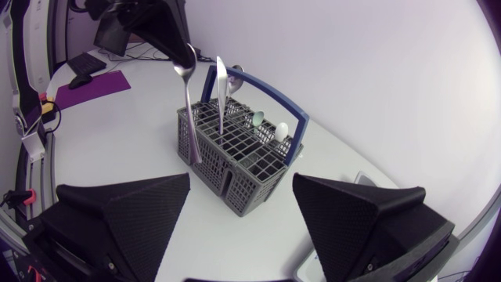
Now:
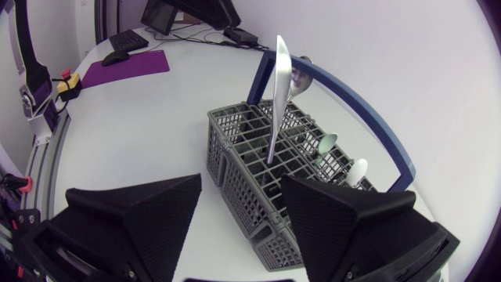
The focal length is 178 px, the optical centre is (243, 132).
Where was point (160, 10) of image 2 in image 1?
[112, 32]
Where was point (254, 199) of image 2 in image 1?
[216, 156]
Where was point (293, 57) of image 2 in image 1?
[227, 68]
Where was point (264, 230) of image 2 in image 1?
[227, 177]
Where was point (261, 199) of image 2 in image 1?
[220, 152]
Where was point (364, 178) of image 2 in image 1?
[287, 136]
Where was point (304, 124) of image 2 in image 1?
[242, 110]
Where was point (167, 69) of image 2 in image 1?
[129, 87]
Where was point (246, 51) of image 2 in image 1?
hidden
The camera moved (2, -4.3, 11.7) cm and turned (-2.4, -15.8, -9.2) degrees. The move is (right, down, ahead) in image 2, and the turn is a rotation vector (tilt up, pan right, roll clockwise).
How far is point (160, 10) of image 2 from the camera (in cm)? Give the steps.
Match in image 1: (112, 32)
Lens distortion: too large to triangulate
Depth ≈ 72.0 cm
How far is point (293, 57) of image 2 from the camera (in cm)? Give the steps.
Match in image 1: (227, 68)
Lens distortion: too large to triangulate
Depth ≈ 17.0 cm
